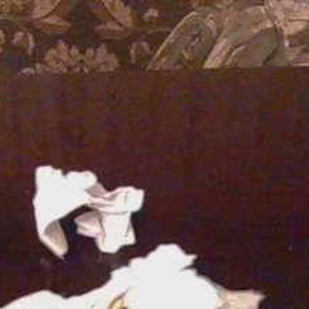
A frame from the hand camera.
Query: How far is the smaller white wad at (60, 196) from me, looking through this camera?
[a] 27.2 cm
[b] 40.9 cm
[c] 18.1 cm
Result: a
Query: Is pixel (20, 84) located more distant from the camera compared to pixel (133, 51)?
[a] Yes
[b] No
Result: b
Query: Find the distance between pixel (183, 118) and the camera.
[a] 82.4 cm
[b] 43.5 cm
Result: b
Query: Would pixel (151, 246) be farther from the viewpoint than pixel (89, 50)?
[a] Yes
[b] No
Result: b
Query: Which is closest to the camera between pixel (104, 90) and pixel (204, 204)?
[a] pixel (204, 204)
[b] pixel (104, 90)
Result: a
